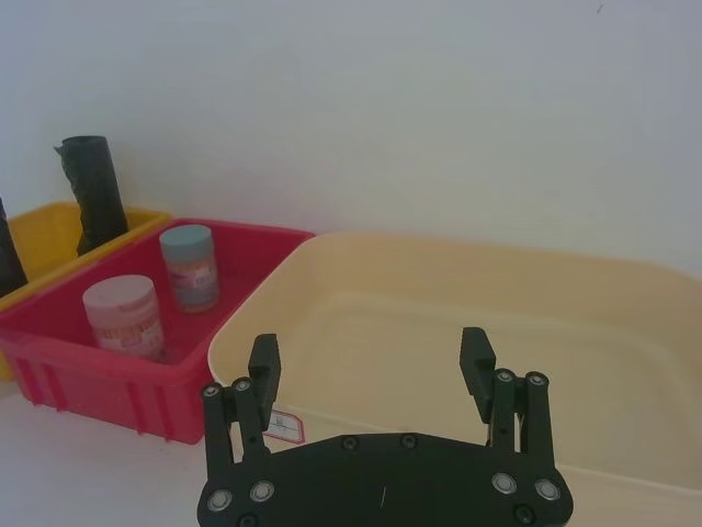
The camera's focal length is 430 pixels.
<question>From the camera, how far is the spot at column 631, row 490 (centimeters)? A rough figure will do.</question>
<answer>18 centimeters.</answer>
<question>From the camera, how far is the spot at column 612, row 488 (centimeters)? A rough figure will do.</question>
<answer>18 centimeters.</answer>
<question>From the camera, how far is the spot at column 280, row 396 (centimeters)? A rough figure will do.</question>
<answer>34 centimeters.</answer>
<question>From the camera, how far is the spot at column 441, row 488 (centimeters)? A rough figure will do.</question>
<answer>10 centimeters.</answer>
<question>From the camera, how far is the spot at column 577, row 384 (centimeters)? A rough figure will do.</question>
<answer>35 centimeters.</answer>
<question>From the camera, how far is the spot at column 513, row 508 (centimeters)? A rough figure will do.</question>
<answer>10 centimeters.</answer>
